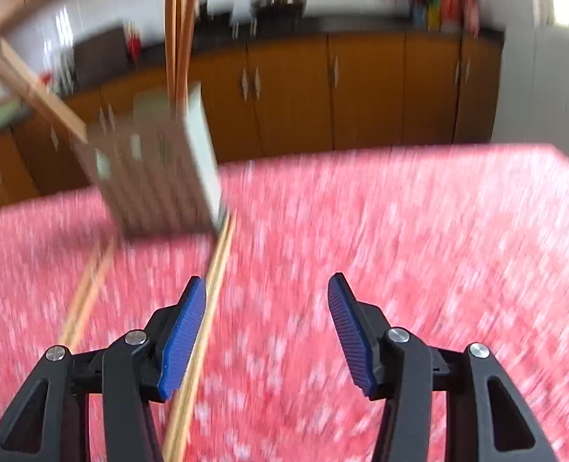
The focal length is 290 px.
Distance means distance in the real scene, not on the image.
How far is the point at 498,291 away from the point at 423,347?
0.681 ft

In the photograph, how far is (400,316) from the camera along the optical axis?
210 millimetres

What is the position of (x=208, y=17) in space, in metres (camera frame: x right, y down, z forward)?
(-0.345, -0.999, 1.043)

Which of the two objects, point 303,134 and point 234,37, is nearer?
point 234,37

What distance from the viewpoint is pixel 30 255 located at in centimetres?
29.7

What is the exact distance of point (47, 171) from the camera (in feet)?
4.17

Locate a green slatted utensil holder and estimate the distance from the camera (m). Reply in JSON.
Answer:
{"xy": [155, 181], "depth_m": 0.241}

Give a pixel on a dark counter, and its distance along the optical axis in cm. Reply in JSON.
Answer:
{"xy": [361, 28], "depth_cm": 107.6}

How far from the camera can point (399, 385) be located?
0.06 metres

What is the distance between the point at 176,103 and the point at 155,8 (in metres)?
1.76

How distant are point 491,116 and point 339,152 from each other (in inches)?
42.13

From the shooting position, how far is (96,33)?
3.903 ft

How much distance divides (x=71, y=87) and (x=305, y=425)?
1778 millimetres

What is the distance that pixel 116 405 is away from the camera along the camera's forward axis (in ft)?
0.16

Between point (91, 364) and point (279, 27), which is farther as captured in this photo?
point (279, 27)

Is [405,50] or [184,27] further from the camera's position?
[405,50]

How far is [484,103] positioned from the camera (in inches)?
51.13

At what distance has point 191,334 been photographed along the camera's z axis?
95 mm

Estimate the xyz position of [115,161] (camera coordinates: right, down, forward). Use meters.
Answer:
(-0.152, -0.060, 0.222)

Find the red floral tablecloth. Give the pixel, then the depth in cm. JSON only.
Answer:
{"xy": [454, 256], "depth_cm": 24.7}
